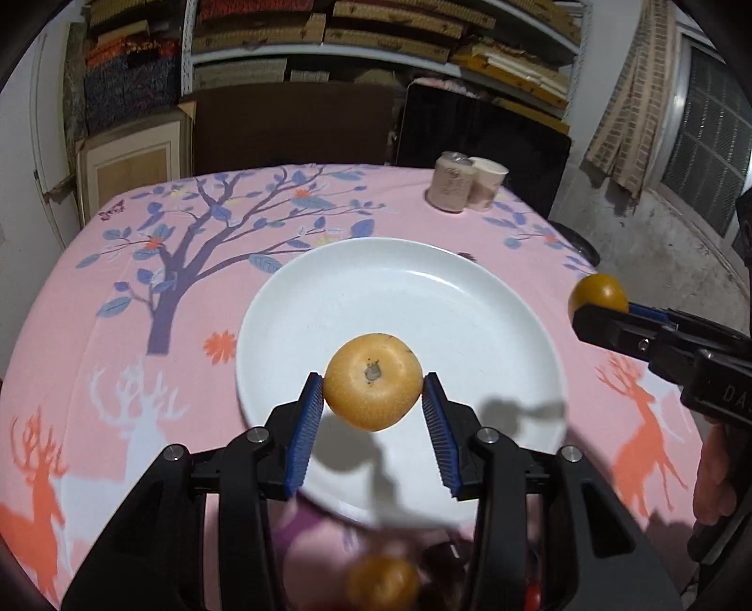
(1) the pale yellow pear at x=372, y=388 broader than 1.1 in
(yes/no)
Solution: yes
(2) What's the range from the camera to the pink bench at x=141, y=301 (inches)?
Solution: 9 in
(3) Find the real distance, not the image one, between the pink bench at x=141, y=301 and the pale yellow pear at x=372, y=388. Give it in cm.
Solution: 26 cm
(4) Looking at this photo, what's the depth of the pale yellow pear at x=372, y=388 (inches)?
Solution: 4 in
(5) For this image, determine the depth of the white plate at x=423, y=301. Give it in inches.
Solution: 11 in
